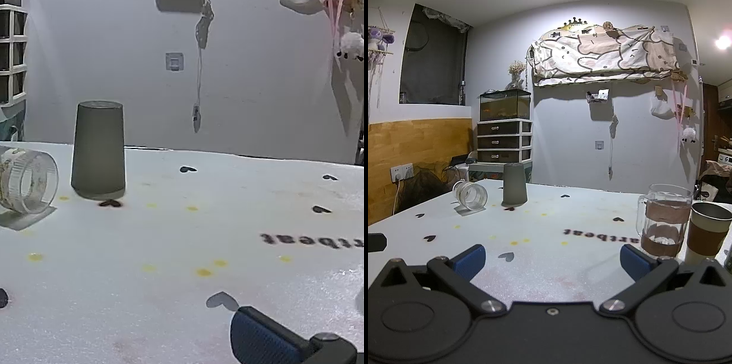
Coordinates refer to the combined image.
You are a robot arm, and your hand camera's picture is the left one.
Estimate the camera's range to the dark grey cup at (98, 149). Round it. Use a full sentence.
The camera is separated from the dark grey cup at (98, 149) by 58 cm.
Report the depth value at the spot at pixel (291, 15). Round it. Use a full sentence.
The distance from the camera to the spot at pixel (291, 15) comes out to 132 cm.
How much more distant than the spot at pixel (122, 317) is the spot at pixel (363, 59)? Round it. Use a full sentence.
Seen from the camera, the spot at pixel (363, 59) lies further off than the spot at pixel (122, 317) by about 102 cm.
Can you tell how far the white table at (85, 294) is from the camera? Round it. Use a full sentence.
In camera coordinates, the white table at (85, 294) has a depth of 36 cm.
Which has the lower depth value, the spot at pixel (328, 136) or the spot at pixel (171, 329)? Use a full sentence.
For the spot at pixel (328, 136) versus the spot at pixel (171, 329), closer to the camera is the spot at pixel (171, 329).
